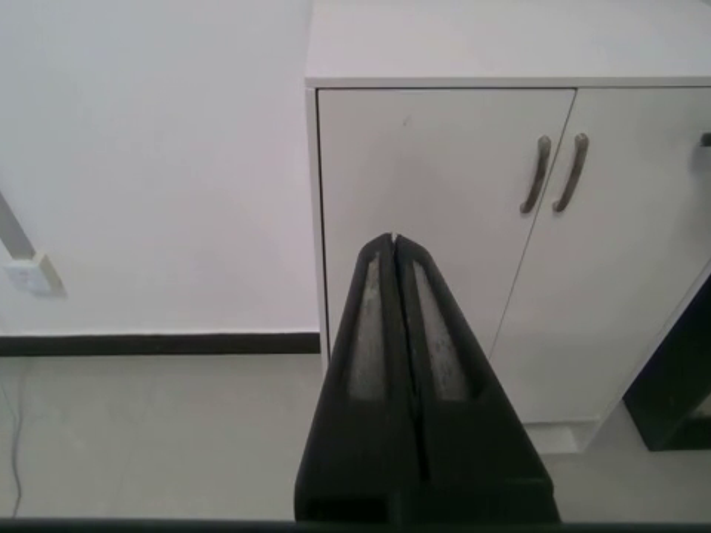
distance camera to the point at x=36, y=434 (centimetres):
110.1
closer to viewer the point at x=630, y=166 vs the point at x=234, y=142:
point at x=630, y=166
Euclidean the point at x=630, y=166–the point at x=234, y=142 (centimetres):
61.8
